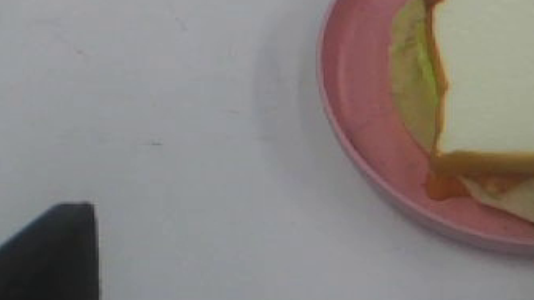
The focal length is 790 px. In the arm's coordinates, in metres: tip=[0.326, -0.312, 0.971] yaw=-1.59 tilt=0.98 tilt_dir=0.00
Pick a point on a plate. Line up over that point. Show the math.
Plate: at (361, 74)
Where the gripper would land: below the image
Error right in the image ≈ 0.019 m
Error up in the image ≈ 0.188 m
Image right, in the arm's axes = (cos(yaw), sin(yaw)) = (cos(-1.59), sin(-1.59)) = (-0.019, -1.000)
Image up, in the arm's axes = (-sin(yaw), cos(yaw)) = (1.000, -0.019)
Move = error right · image right + error up · image up = 0.019 · (-0.019, -1.000) + 0.188 · (1.000, -0.019) = (0.188, -0.023) m
New position = tip + move = (0.326, -0.312) + (0.188, -0.023) = (0.514, -0.335) m
Distance to move = √(0.188² + (-0.023)²) = 0.189 m
Lined up to begin with (within 0.02 m)? 0.189 ≥ 0.02, so no
